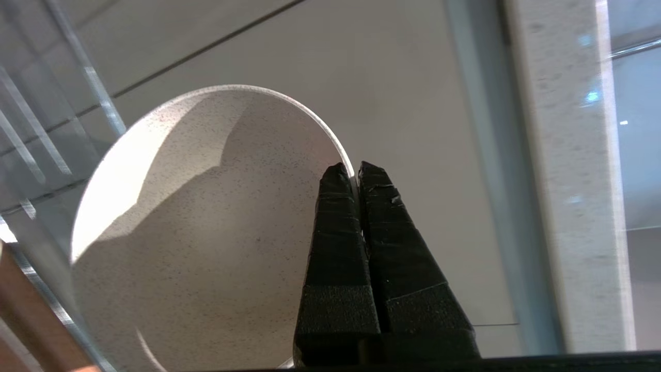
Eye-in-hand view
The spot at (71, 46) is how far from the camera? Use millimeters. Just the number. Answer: 336
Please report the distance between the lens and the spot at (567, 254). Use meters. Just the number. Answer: 0.23
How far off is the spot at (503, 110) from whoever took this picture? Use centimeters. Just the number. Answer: 23
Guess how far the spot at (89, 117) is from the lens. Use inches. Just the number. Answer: 15
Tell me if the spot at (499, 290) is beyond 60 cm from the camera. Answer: No.
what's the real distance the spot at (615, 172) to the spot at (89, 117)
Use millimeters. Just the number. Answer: 478
